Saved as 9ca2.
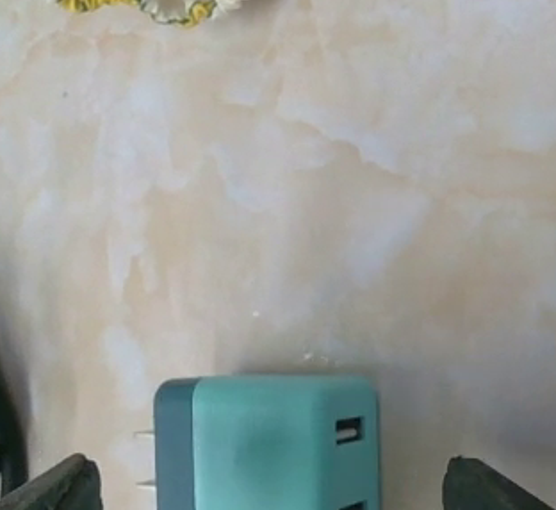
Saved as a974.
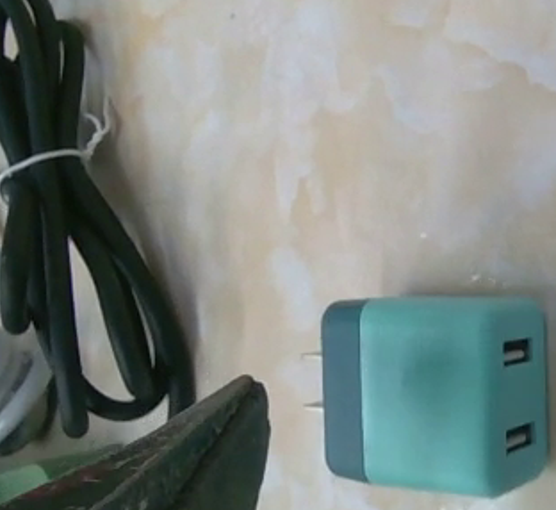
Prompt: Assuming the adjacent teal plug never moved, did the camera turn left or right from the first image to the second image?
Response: left

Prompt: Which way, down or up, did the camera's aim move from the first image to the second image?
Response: down

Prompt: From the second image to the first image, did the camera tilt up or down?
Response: up

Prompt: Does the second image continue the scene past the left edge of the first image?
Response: yes

